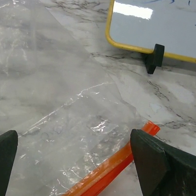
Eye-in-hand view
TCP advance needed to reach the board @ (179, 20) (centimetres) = 19.5
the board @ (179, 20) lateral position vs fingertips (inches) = right by 6.0
